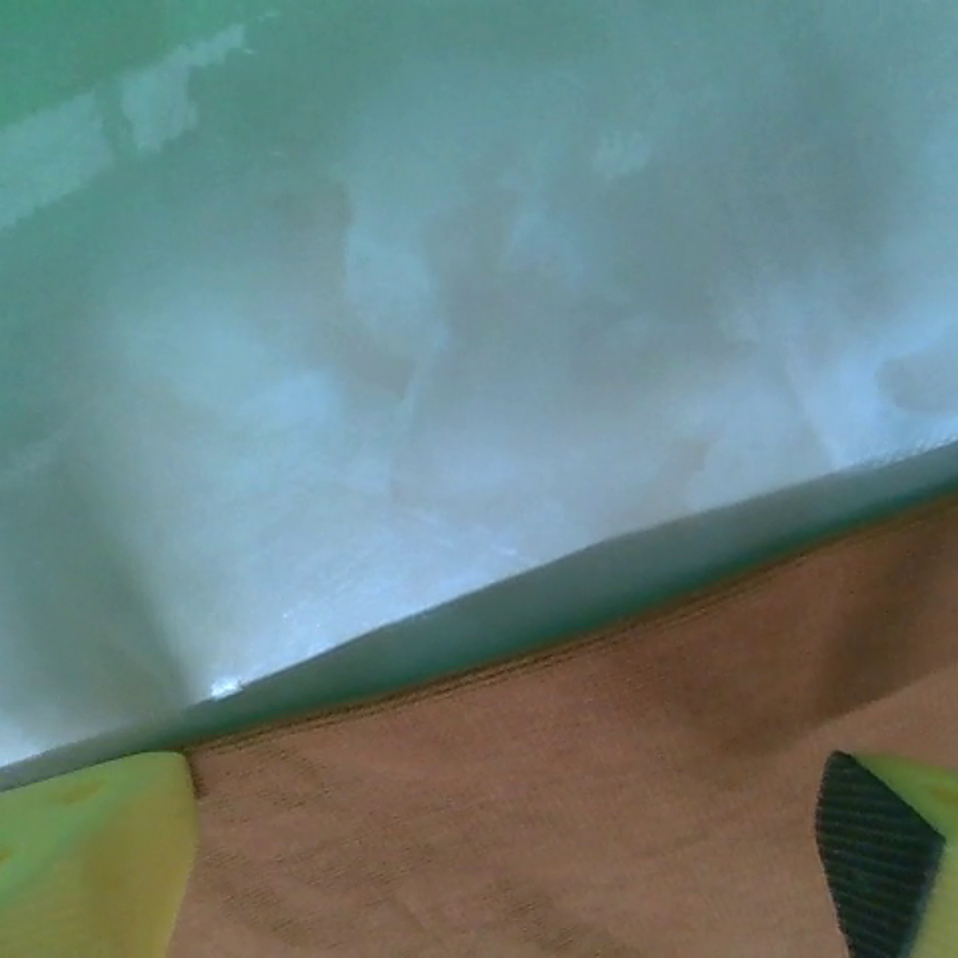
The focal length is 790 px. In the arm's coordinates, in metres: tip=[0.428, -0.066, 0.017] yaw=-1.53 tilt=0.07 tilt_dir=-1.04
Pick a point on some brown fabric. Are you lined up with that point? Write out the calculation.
Brown fabric: at (599, 797)
Where the gripper would land: (508, 756)
Offset right in the picture ≈ 0.012 m
Offset up in the picture ≈ -0.007 m
Picture right, in the arm's axes = (cos(yaw), sin(yaw)) = (cos(-1.53), sin(-1.53)) = (0.041, -0.999)
Picture up, in the arm's axes = (-sin(yaw), cos(yaw)) = (0.999, 0.041)
Move = offset right × picture right + offset up × picture up = 0.012 × (0.041, -0.999) + (-0.007) × (0.999, 0.041) = (-0.007, -0.012) m
Target = tip + move = (0.428, -0.066) + (-0.007, -0.012) = (0.421, -0.078) m
Distance to move = √((-0.007)² + (-0.012)²) = 0.014 m
Lined up (within 0.02 m)? 0.014 < 0.02, so yes
